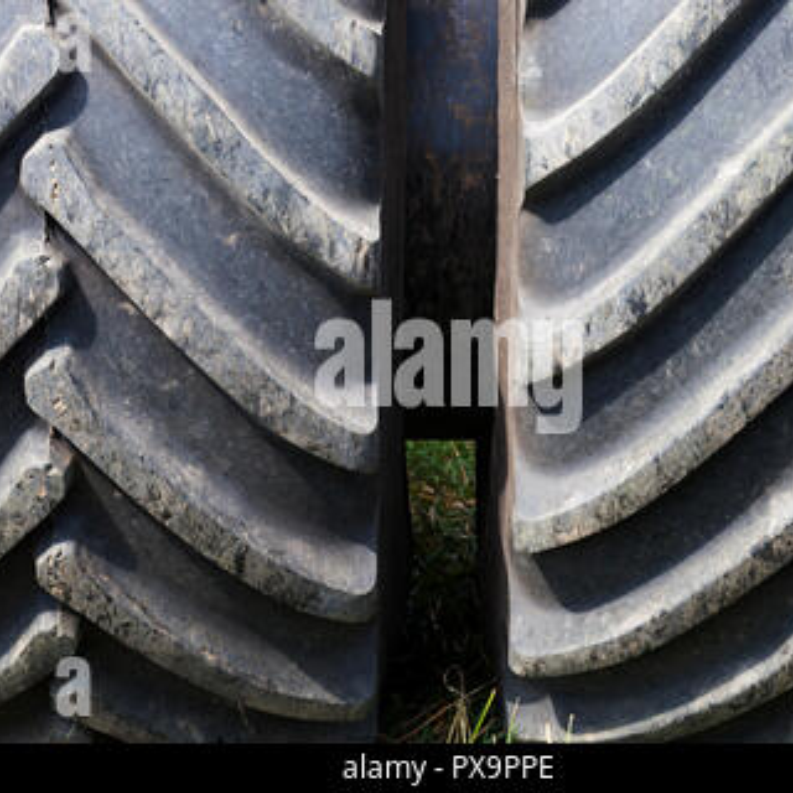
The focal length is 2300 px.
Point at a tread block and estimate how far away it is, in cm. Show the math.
Pixel: (204, 459)
Endpoints: (53, 325), (372, 603)
Size in the image = √((372 - 53)² + (603 - 325)²) = 423 px
Physical size ≈ 36.0 cm
Depth = focal length × physical size / size in the image = 2300 × 36.0 / 423 = 195.7 cm
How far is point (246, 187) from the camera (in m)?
1.922
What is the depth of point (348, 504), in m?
2.036
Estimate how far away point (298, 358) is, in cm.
197.1
